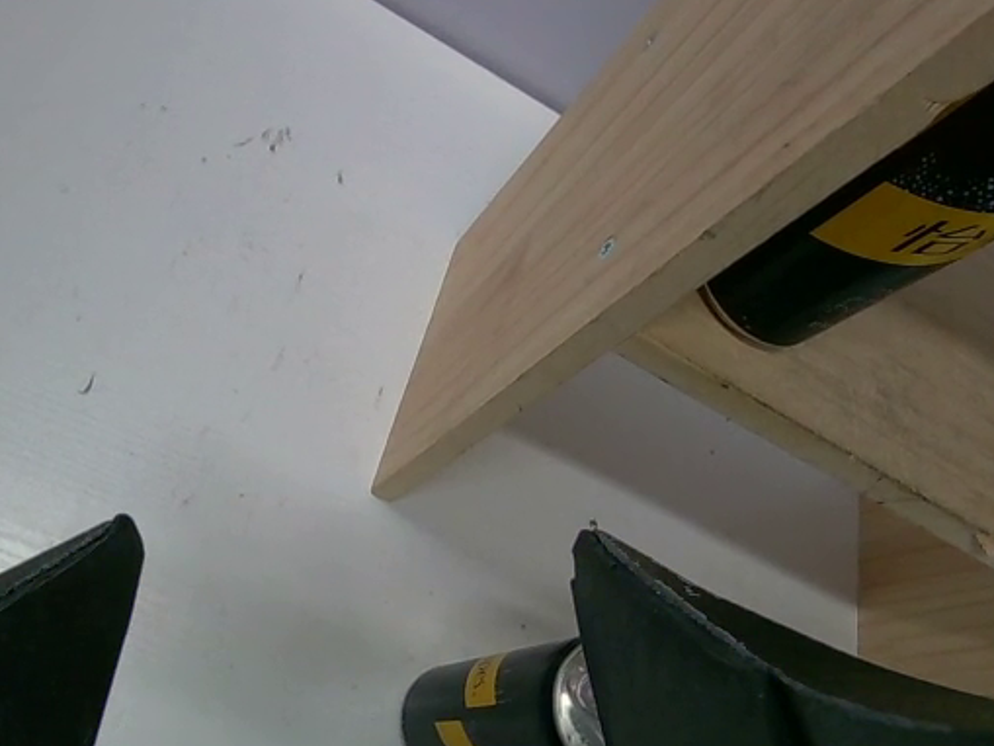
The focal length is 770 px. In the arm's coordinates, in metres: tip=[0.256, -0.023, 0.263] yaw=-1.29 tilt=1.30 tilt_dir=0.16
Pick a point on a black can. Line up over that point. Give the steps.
Black can: pixel (926, 204)
Where the gripper would land: (159, 675)
Error right in the picture ≈ 0.148 m
Error up in the picture ≈ 0.103 m
Picture right, in the arm's axes = (cos(yaw), sin(yaw)) = (cos(-1.29), sin(-1.29)) = (0.277, -0.961)
Picture up, in the arm's axes = (-sin(yaw), cos(yaw)) = (0.961, 0.277)
Move = error right · picture right + error up · picture up = 0.148 · (0.277, -0.961) + 0.103 · (0.961, 0.277) = (0.140, -0.114) m
Goal = tip + move = (0.256, -0.023) + (0.140, -0.114) = (0.396, -0.137) m
Distance to move = √(0.140² + (-0.114)²) = 0.181 m
Lined up to begin with (within 0.02 m)? 0.181 ≥ 0.02, so no
